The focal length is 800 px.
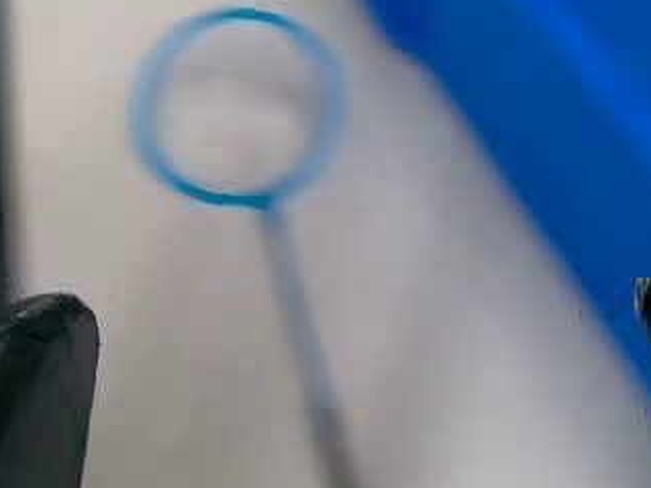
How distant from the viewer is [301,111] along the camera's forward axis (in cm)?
28.8

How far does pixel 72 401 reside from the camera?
87mm

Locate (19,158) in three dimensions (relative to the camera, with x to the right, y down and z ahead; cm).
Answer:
(-11.7, -3.3, 30.3)

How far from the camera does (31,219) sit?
0.928 ft

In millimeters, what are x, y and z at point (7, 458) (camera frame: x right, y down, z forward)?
(-27, 18, 67)

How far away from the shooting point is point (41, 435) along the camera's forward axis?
2.98 inches

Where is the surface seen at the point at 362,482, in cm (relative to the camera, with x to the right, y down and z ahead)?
(1.0, 6.5, 21.8)

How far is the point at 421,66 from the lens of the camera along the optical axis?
300 mm

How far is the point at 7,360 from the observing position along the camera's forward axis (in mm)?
71

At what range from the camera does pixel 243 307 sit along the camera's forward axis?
0.799ft

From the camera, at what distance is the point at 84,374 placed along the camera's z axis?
0.303ft

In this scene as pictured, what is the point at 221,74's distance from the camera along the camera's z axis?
0.987 ft
